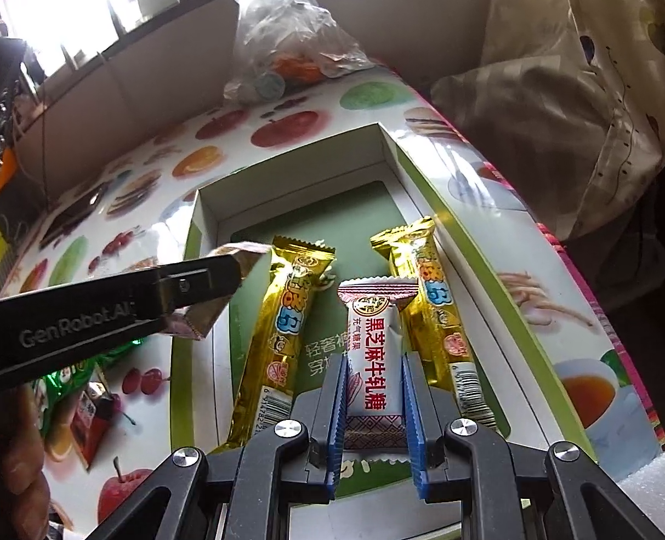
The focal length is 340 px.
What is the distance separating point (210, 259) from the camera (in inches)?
5.48

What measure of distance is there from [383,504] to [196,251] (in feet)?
0.589

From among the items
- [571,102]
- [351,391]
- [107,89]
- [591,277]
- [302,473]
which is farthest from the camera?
[107,89]

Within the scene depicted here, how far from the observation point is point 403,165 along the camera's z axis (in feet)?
0.678

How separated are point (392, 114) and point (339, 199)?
14.2 centimetres

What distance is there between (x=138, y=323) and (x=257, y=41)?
1.493 feet

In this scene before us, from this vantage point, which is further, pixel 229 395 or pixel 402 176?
pixel 402 176

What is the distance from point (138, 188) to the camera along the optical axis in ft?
1.293

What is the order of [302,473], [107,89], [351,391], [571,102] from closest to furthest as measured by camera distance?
[302,473] < [351,391] < [571,102] < [107,89]

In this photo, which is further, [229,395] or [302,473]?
[229,395]

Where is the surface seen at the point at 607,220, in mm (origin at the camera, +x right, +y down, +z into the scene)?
(392, -75, 363)

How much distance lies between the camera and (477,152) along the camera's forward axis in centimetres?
24.2

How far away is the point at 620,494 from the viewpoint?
0.038 meters

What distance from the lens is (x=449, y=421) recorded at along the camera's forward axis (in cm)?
7.7

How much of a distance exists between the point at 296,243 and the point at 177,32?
55.6 centimetres

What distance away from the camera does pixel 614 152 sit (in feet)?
1.098

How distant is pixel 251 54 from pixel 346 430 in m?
0.487

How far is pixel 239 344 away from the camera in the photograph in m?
0.180

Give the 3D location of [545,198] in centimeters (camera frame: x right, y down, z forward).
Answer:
(32.2, -11.3, 43.3)

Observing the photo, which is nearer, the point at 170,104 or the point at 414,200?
the point at 414,200

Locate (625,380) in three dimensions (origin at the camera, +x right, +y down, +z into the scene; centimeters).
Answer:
(13.2, 5.1, 10.4)

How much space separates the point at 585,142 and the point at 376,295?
0.465 metres

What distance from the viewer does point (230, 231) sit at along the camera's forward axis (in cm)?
24.9
